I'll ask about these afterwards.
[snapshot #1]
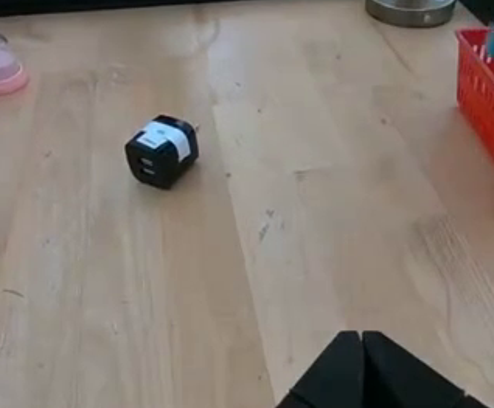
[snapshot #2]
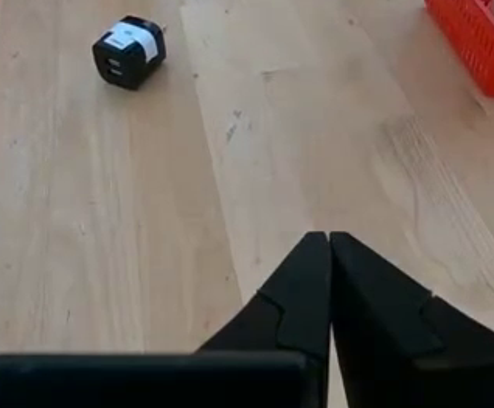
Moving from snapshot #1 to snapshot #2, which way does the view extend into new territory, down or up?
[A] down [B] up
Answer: [A] down
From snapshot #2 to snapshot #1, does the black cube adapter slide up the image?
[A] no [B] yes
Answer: [A] no
